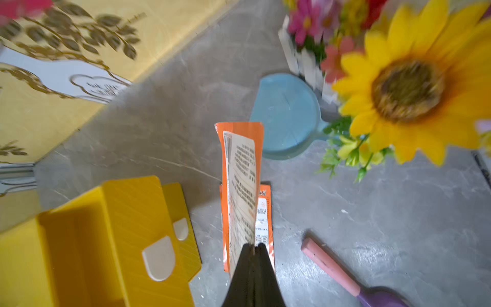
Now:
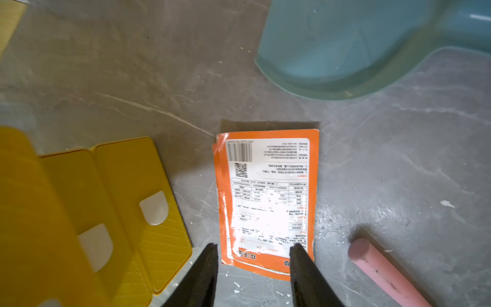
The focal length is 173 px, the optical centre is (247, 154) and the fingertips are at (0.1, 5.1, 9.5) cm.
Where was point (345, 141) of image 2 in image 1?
[291, 180]
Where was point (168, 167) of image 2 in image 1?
[189, 203]
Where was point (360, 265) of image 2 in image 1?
[306, 253]
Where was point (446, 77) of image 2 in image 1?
[328, 149]
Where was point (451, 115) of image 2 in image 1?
[334, 166]
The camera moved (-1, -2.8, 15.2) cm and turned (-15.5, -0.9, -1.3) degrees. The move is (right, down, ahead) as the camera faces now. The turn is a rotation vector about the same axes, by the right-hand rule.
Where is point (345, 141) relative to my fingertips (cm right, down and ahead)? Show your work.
Same point in image 1: (291, 180)
Lens distortion: small
With the camera's turn undone = (291, 180) rotated by (15.5, 0.9, 1.3) degrees = (294, 134)
Parallax in x = 294 - 345 = -51 px
Pixels from centre = 294 - 247 = 47 px
Depth = (focal length * move right - pixels from centre * move ahead) / parallax = (173 * (-1) - 47 * 15.2) / (-51) = (-173 - 714.4) / (-51) = -887.4 / (-51) = 17.4 cm
Right of the camera = (x - centre x) * depth / focal length = (345 - 247) * 17.4 / 173 = 9.9 cm
Down from the camera = (y - centre y) * depth / focal length = (141 - 154) * 17.4 / 173 = -1.3 cm
Offset = (right, down, depth) - fingertips = (9.9, -1.3, 17.4) - (0.1, 5.1, 9.5) = (9.8, -6.4, 7.9) cm
Between the fingers? no
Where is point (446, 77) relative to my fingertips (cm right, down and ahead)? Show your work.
Same point in image 1: (328, 149)
Lens distortion: small
With the camera's turn undone = (328, 149) rotated by (15.5, 0.9, 1.3) degrees = (336, 102)
Parallax in x = 336 - 446 = -110 px
Pixels from centre = 336 - 247 = 89 px
Depth = (focal length * move right - pixels from centre * move ahead) / parallax = (173 * (-1) - 89 * 15.2) / (-110) = (-173 - 1352.8) / (-110) = -1525.8 / (-110) = 13.9 cm
Right of the camera ~ 16.1 cm
Down from the camera ~ -5.8 cm
Offset = (right, down, depth) - fingertips = (16.1, -5.8, 13.9) - (0.1, 5.1, 9.5) = (16.0, -10.9, 4.4) cm
Between the fingers? no
